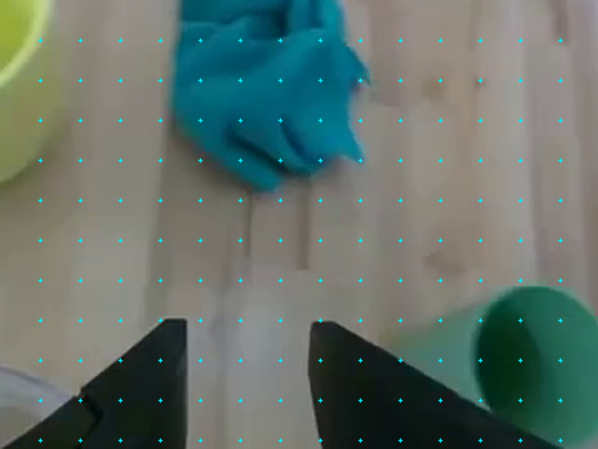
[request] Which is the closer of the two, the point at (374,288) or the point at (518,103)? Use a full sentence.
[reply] Between the point at (374,288) and the point at (518,103), the one that comes first in depth is the point at (374,288).
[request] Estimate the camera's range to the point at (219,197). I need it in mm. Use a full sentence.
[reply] Relative to the camera, the point at (219,197) sits at a depth of 426 millimetres.
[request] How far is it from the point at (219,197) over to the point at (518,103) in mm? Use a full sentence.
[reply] The distance from the point at (219,197) to the point at (518,103) is 261 millimetres.
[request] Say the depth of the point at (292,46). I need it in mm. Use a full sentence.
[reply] Seen from the camera, the point at (292,46) lies at a depth of 402 millimetres.
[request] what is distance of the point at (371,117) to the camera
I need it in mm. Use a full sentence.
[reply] The estimated depth of the point at (371,117) from the camera is 479 millimetres.
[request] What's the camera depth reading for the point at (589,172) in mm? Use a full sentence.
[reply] From the viewpoint of this photo, the point at (589,172) is 527 millimetres away.
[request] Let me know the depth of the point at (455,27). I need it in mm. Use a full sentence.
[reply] The point at (455,27) has a depth from the camera of 524 millimetres.
